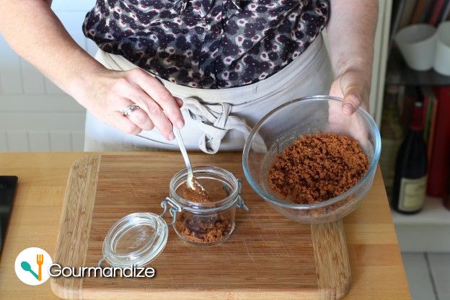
Checking the wine bottle against the jar glass lid at pixel (135,240), the farther from the camera turns out to be the wine bottle.
The scene depth at the glass mixing bowl is 1.52 m.
In this image, the depth of the metal spoon is roughly 1.47 m.
